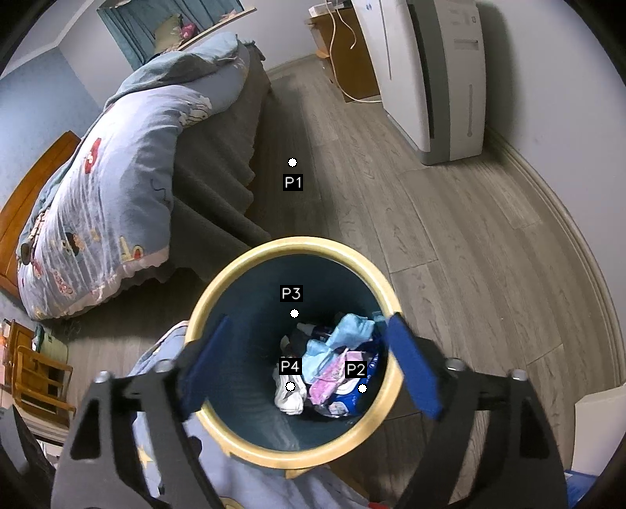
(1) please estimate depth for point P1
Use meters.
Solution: Roughly 0.873 metres.
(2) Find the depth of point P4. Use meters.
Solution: That's 0.342 metres.
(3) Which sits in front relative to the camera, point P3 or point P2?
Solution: Point P2 is in front.
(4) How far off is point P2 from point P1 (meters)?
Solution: Somewhere around 0.804 metres.
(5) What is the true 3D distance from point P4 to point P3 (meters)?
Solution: Around 0.125 metres, point to point.
